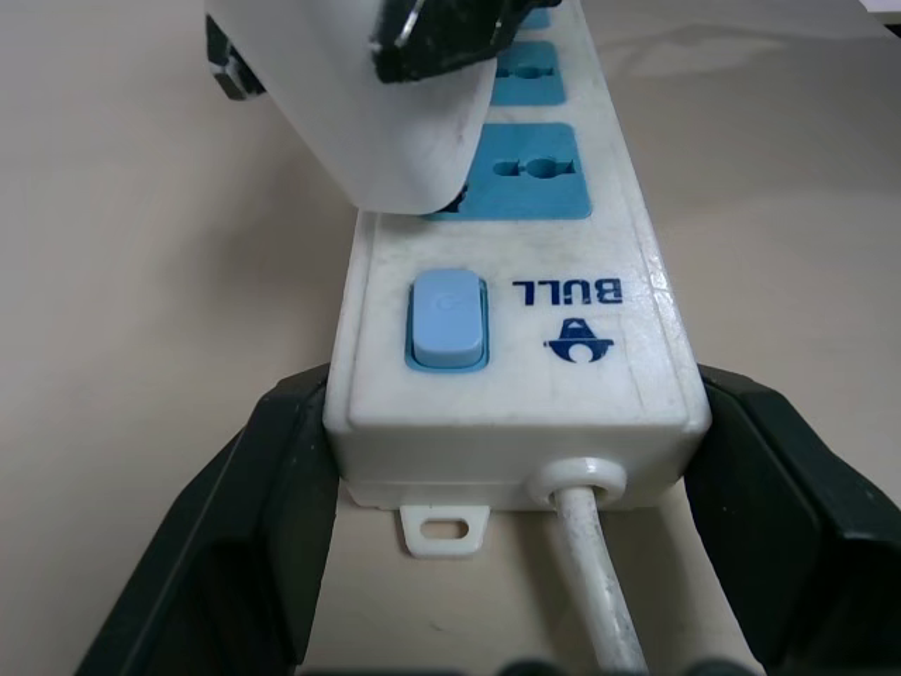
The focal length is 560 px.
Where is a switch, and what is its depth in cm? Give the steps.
Position in the image: (448, 318)
Opposite edges: (408, 320), (486, 320)
Span in the image = 486 − 408 = 78 px
Physical span ≈ 1.2 cm
Depth = focal length × physical span / span in the image = 560 × 1.2 / 78 = 8.6 cm
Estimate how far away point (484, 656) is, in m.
0.093
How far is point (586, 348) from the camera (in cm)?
8.7
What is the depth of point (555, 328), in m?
0.089
